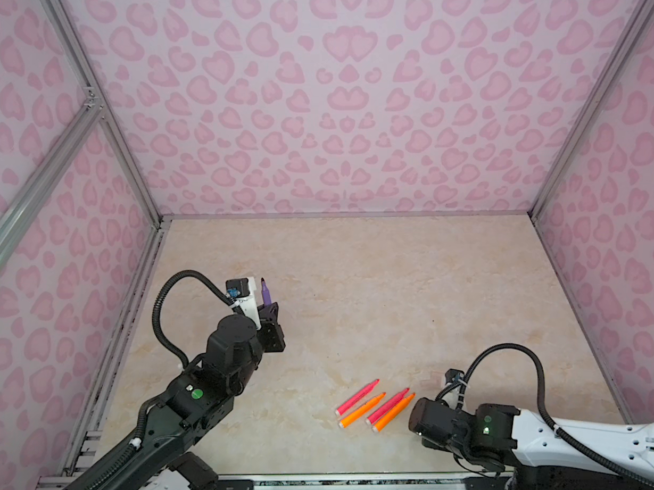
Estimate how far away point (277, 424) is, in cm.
84.2
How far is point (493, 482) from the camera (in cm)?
76.2
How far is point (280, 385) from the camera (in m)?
0.901
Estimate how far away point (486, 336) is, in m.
0.971
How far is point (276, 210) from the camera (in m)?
1.260
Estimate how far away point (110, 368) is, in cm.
95.8
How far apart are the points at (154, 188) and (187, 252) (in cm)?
22.0
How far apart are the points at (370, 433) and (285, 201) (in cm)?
70.2
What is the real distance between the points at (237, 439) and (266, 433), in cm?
6.1
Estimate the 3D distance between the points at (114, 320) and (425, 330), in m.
0.812
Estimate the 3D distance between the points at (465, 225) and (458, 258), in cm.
14.6
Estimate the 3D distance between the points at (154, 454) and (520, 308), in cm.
90.0
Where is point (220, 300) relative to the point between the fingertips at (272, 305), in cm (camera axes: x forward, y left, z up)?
-14.5, 6.4, 2.7
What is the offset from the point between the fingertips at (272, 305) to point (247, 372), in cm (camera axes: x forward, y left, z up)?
-16.3, 1.7, -8.2
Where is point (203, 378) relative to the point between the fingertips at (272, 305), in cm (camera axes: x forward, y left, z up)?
-18.4, 7.9, -8.4
